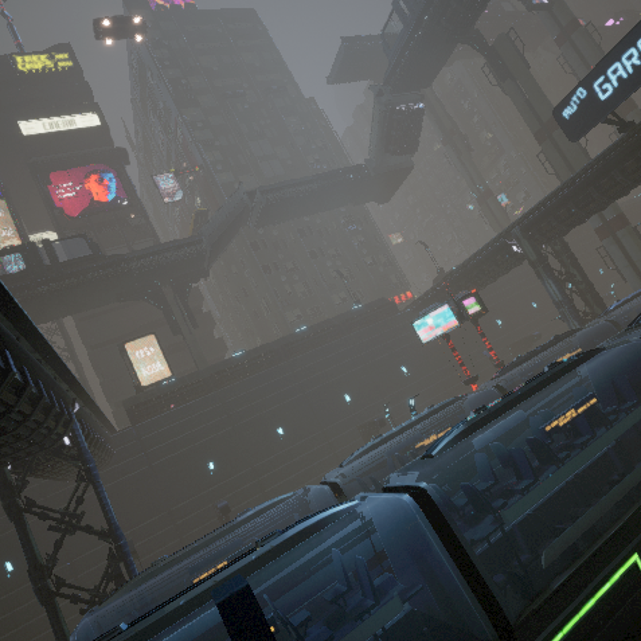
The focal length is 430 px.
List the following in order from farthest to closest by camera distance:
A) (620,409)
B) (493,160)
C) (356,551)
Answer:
(493,160) → (356,551) → (620,409)

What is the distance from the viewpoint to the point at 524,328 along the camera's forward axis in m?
42.9

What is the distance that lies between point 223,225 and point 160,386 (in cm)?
1490

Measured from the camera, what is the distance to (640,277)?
3200cm

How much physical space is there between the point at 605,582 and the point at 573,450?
3485 mm

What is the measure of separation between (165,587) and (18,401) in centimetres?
2147

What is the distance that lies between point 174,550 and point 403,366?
73.1 feet

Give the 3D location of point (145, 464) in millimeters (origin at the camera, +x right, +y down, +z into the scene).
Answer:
(-11515, 9542, 27688)

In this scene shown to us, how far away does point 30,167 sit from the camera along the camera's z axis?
142 ft

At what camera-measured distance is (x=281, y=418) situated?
31916mm

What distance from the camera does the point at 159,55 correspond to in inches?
2098

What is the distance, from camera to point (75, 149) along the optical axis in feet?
156

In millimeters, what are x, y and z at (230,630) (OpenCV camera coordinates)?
(-831, 2870, 3773)

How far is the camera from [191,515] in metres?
27.4

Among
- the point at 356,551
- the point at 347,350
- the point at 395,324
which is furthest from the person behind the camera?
the point at 395,324

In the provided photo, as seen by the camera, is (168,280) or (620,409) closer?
(620,409)

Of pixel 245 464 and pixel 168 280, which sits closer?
pixel 245 464

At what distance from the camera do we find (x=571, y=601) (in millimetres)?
7482

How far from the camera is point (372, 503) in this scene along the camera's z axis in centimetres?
894

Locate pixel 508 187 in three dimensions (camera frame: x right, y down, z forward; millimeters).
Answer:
(31328, -21871, 73491)

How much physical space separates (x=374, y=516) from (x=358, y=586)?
5.22 meters

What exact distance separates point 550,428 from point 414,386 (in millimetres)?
27806
